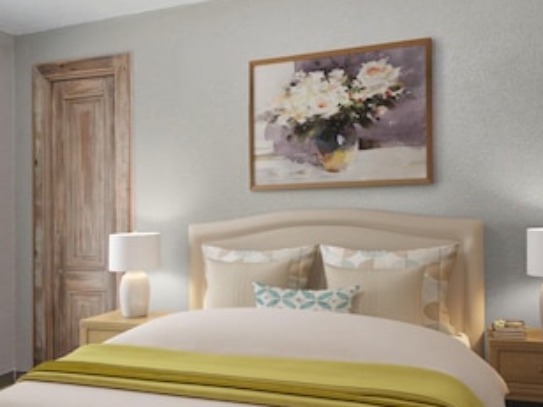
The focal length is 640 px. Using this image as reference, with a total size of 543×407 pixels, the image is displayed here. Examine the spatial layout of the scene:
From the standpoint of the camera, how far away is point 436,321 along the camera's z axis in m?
3.40

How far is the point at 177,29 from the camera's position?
14.3 ft

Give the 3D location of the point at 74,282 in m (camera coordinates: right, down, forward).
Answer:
(-1.47, 0.59, 4.68)

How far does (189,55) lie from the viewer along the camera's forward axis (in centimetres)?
433

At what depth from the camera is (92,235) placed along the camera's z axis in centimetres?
462

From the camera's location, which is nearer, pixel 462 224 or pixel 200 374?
pixel 200 374

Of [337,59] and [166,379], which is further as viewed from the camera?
[337,59]

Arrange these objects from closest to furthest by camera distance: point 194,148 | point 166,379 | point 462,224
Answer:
point 166,379 < point 462,224 < point 194,148

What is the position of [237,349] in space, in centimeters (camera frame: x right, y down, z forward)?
(-15, 61, 266)

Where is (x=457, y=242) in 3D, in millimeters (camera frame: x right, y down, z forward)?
(1025, 215, 3632)

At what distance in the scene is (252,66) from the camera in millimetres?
4144

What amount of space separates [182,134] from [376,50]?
1396 mm

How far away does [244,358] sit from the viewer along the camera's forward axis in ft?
8.41

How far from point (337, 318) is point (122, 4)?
2.69m

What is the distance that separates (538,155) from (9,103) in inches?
146

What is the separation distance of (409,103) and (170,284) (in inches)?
77.1

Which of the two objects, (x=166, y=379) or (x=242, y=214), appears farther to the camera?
(x=242, y=214)

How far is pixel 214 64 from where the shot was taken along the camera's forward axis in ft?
14.0

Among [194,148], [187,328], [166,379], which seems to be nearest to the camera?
[166,379]

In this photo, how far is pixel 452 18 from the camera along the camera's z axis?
12.3ft

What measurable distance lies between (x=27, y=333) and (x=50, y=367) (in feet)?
8.27

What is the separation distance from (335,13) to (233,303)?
6.18 ft

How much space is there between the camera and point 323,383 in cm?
224
